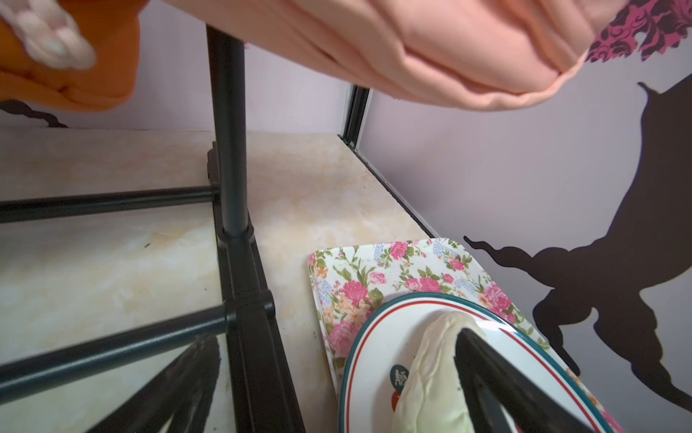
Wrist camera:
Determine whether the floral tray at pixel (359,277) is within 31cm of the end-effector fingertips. Yes.
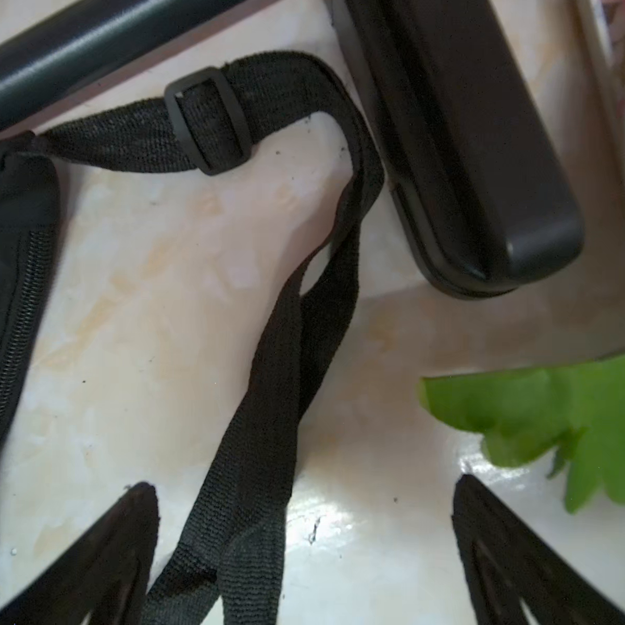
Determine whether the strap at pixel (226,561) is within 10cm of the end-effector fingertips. Yes.
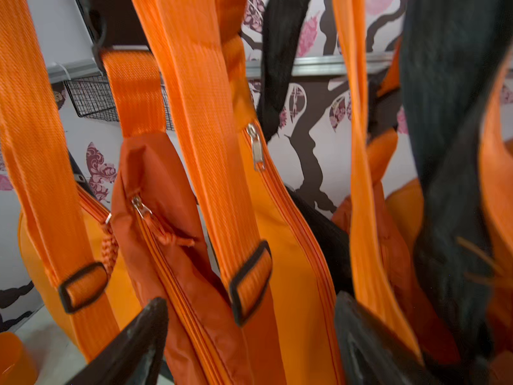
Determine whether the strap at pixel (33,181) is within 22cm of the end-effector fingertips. Yes.
